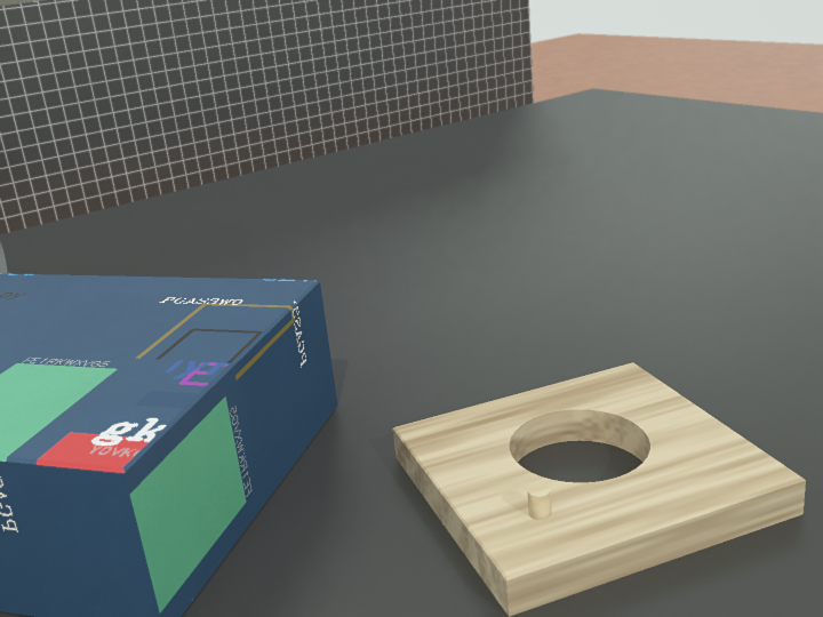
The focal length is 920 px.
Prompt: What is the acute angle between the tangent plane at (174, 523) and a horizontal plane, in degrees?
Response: about 90°

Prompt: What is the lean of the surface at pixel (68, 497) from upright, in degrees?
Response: about 0°

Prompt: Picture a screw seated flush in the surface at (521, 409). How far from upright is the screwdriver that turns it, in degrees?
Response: about 0°

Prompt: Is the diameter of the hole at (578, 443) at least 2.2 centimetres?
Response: yes

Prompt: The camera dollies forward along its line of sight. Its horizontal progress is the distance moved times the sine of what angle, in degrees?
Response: about 67°

